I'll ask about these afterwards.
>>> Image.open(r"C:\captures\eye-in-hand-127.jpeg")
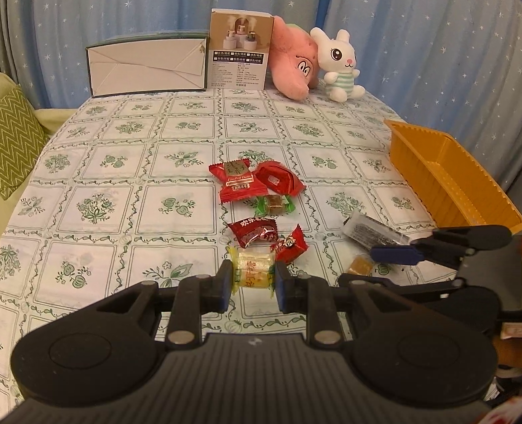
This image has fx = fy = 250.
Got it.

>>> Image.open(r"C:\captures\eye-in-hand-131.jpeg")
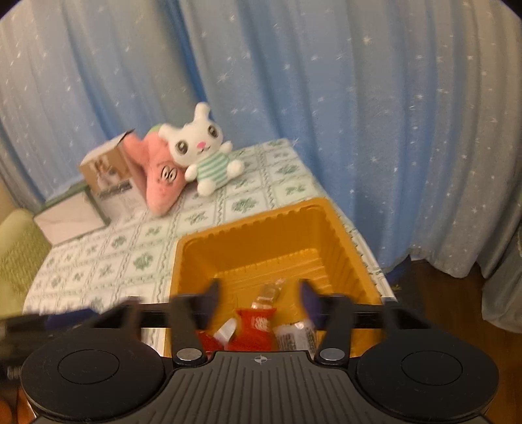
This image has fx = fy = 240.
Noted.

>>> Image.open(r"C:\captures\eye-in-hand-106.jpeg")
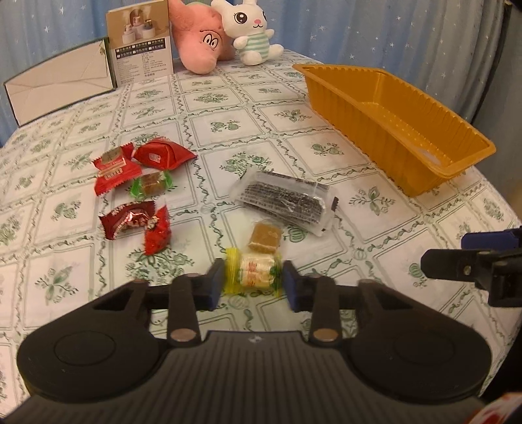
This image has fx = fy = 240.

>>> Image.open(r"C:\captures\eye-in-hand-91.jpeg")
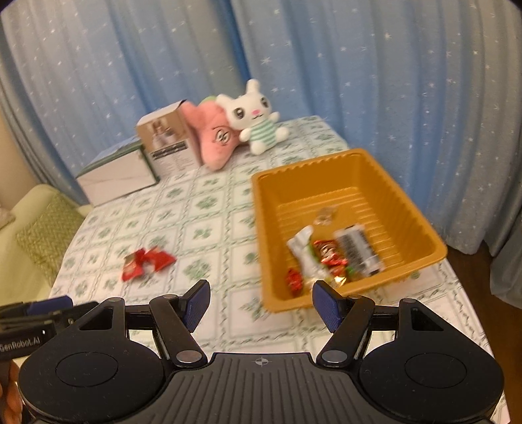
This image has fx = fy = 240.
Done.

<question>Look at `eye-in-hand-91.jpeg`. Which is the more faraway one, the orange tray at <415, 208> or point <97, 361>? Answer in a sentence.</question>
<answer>From the camera's viewpoint, the farther of the orange tray at <415, 208> and point <97, 361> is the orange tray at <415, 208>.</answer>
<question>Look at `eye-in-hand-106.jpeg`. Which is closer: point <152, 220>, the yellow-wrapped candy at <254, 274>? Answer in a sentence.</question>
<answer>Between point <152, 220> and the yellow-wrapped candy at <254, 274>, the lens is nearest to the yellow-wrapped candy at <254, 274>.</answer>
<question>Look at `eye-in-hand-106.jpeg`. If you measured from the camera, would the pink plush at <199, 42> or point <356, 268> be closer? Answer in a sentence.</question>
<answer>From the camera's viewpoint, the closer of the pink plush at <199, 42> and point <356, 268> is point <356, 268>.</answer>
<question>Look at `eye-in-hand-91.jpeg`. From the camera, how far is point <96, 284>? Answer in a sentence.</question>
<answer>The distance between the lens and point <96, 284> is 41.8cm.</answer>
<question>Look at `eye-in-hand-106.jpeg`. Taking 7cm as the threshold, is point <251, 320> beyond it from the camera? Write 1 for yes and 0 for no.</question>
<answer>1</answer>
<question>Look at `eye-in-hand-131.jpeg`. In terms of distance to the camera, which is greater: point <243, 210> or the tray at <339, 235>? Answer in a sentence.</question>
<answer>Between point <243, 210> and the tray at <339, 235>, the one lying at greater depth is point <243, 210>.</answer>
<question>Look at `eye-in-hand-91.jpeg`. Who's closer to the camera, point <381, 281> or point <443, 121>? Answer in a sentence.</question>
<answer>Of point <381, 281> and point <443, 121>, the one in front from the camera's view is point <381, 281>.</answer>
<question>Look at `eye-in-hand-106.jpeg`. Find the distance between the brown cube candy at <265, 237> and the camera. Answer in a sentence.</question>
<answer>Measured from the camera, the brown cube candy at <265, 237> is 17.4cm away.</answer>
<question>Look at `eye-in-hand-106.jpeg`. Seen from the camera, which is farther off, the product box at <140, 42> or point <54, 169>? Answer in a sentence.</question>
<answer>When the product box at <140, 42> and point <54, 169> are compared by camera distance, the farther is the product box at <140, 42>.</answer>
